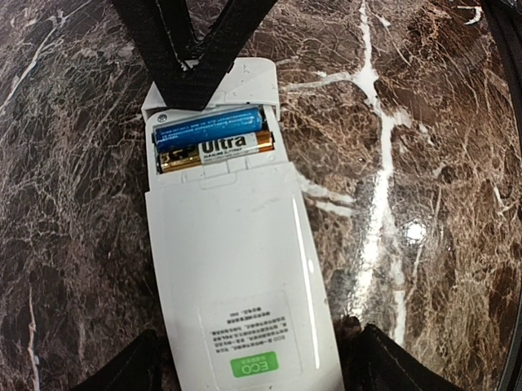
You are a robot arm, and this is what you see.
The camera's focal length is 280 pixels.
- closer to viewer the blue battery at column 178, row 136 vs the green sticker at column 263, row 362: the green sticker
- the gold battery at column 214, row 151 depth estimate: 4 inches
